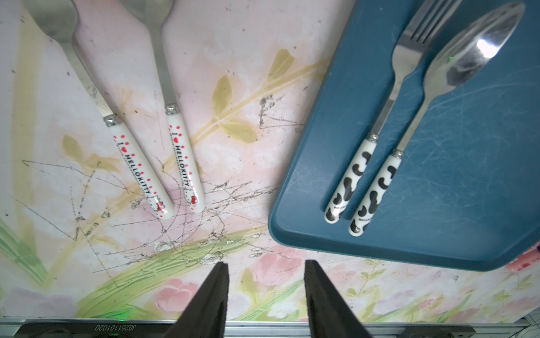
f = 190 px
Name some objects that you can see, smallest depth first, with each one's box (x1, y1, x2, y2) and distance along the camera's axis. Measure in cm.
Hello Kitty handle utensil: [22, 0, 174, 219], 10.2 cm
Hello Kitty handle utensil: [120, 0, 205, 213], 10.6 cm
cow print handle spoon: [349, 3, 525, 236], 11.7 cm
cow print handle fork: [325, 136, 376, 224], 17.2 cm
blue tray: [268, 0, 540, 271], 20.3 cm

